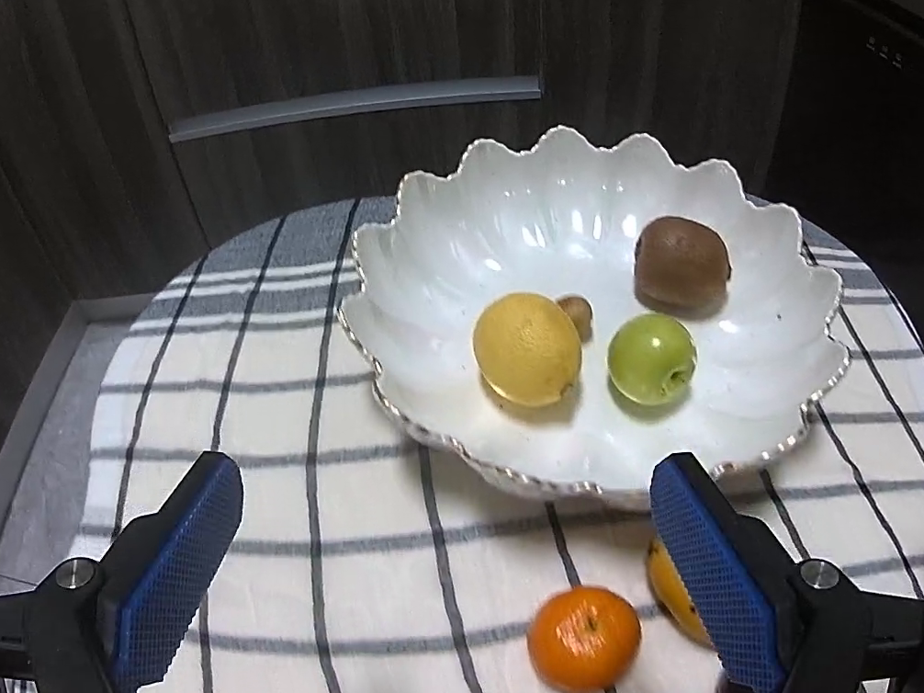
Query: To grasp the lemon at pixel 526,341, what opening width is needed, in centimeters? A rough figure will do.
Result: 5
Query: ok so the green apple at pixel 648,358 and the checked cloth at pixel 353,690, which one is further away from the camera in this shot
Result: green apple
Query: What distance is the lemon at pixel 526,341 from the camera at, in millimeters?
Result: 273
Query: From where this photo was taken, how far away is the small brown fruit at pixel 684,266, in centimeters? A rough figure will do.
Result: 31
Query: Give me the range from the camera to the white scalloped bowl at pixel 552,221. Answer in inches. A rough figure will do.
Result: 15
